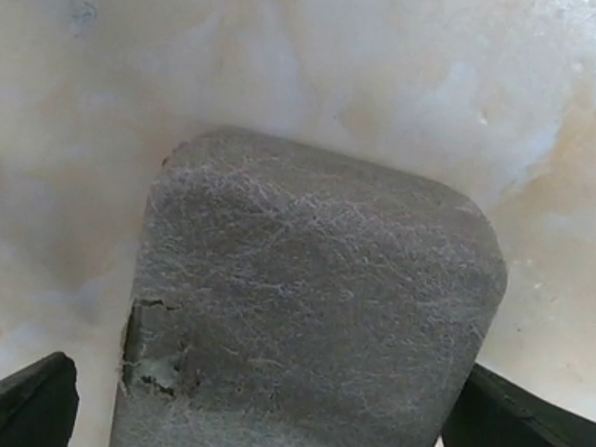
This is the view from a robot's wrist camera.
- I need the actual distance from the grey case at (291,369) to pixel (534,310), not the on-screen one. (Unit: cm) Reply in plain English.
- Measured point to point, the grey case at (291,369) and pixel (534,310) are 6.4 cm apart.
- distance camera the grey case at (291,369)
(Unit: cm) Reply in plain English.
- The picture puts the grey case at (291,369) at a depth of 11.5 cm.
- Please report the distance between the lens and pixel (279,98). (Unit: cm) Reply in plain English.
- The z-distance from the camera to pixel (279,98) is 13.0 cm.
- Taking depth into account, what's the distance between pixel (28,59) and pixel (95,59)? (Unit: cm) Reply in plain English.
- The vector from pixel (28,59) to pixel (95,59) has a length of 1.5 cm.
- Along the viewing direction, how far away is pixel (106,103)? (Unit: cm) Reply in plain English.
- Pixel (106,103) is at a depth of 13.4 cm.
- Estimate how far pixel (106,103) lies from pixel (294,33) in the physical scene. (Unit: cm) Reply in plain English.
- A string stretched from pixel (294,33) to pixel (106,103) would measure 4.3 cm.
